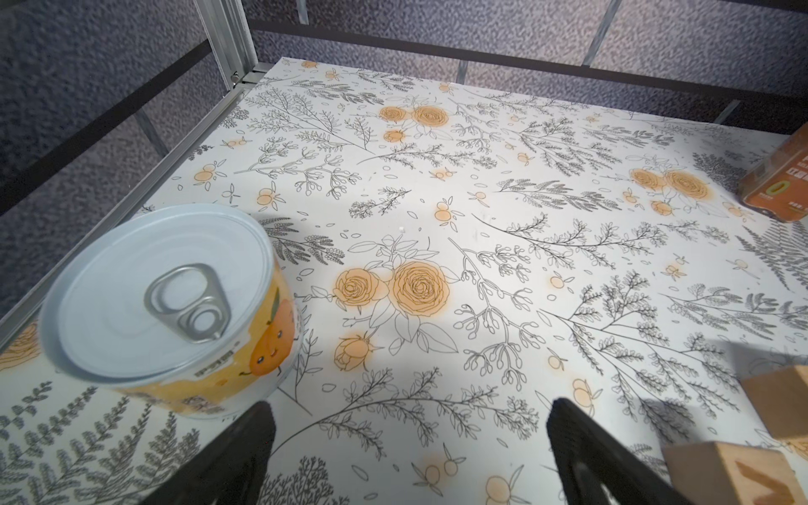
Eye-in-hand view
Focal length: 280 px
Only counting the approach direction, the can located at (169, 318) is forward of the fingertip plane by 18mm.
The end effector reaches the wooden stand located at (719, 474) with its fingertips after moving 133mm to the right, 46mm down and 5mm forward.
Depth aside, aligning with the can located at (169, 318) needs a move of 86mm to the left and 22mm up.
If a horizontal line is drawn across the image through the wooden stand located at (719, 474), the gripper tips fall above it.
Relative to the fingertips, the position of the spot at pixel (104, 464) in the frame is lower.
